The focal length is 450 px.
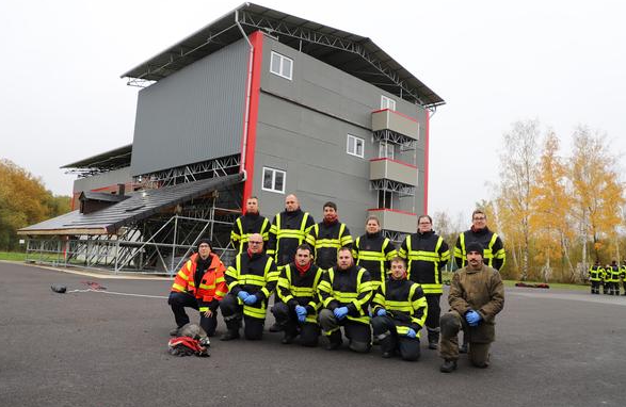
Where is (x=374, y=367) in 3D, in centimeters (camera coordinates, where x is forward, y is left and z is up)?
(522, -72, -190)

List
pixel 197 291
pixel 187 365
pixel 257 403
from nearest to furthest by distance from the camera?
pixel 257 403
pixel 187 365
pixel 197 291

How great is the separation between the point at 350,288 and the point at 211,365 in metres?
2.15

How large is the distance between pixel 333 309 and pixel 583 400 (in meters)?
2.93

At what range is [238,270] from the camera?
21.5 feet

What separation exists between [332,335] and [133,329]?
9.55ft

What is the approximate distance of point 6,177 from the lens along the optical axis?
53.2m

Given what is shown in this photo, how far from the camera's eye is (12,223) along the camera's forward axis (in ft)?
153

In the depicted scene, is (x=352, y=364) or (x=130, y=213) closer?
(x=352, y=364)

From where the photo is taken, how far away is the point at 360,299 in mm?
5968

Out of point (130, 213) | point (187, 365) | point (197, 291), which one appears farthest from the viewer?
point (130, 213)

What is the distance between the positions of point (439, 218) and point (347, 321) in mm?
64033

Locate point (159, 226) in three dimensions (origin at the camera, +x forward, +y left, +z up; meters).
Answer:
(21.63, 7.43, -1.11)

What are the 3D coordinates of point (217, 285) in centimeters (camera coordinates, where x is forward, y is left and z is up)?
(649, 139, -118)

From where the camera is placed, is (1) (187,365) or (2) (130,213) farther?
(2) (130,213)

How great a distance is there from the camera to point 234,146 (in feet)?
68.2

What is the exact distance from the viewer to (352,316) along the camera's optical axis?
6.04 m

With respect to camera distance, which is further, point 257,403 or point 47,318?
point 47,318

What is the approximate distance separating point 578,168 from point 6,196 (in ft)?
179

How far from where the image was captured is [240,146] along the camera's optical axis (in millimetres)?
20455

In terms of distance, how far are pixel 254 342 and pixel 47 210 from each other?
61044mm

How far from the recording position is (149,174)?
27036 mm

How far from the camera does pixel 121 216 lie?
1637 cm
